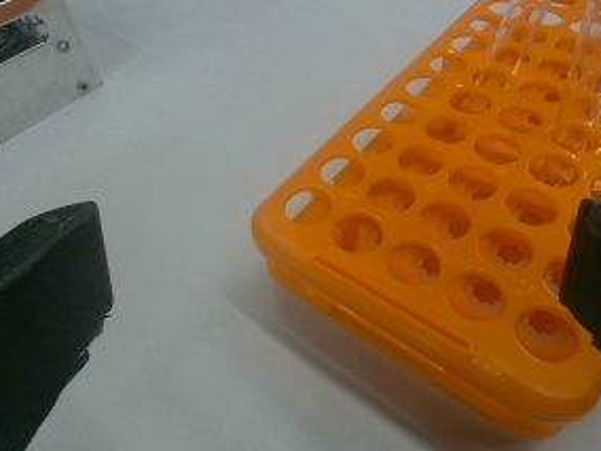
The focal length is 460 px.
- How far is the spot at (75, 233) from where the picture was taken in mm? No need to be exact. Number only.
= 75
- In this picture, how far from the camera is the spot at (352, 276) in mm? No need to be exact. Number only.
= 154
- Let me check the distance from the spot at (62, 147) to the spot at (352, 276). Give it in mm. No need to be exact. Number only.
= 228
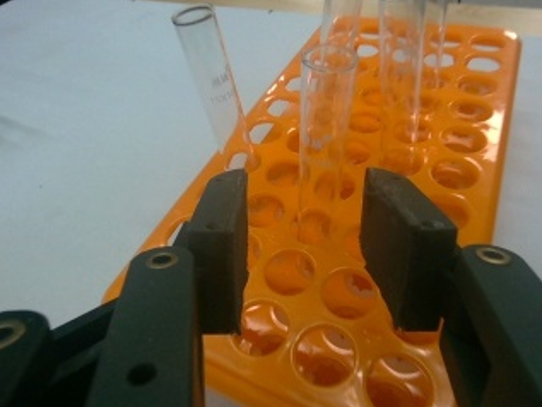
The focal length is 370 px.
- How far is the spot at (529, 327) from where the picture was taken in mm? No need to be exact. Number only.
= 53
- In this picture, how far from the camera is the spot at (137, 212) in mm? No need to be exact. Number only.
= 231
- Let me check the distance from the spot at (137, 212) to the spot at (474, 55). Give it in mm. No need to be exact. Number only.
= 219
